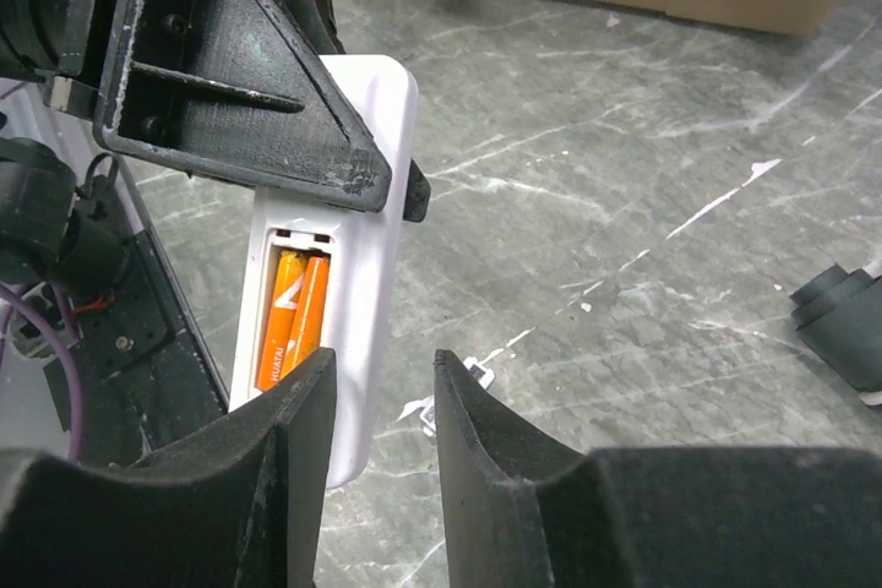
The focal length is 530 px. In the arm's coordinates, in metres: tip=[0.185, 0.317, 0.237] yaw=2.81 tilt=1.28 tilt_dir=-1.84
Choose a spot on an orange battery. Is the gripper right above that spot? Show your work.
Orange battery: pixel (294, 260)
Where the gripper would land: (474, 449)
Gap right in the image ≈ -0.026 m
Gap up in the image ≈ 0.030 m
Image right, in the arm's axes = (cos(yaw), sin(yaw)) = (cos(2.81), sin(2.81)) = (-0.946, 0.326)
Image up, in the arm's axes = (-sin(yaw), cos(yaw)) = (-0.326, -0.946)
Move = gap right · image right + gap up · image up = -0.026 · (-0.946, 0.326) + 0.030 · (-0.326, -0.946) = (0.015, -0.037) m
Goal = tip + move = (0.185, 0.317) + (0.015, -0.037) = (0.200, 0.280) m
Length of the move = √(0.015² + (-0.037)²) = 0.040 m
Lined up (within 0.02 m)? 0.040 ≥ 0.02, so no
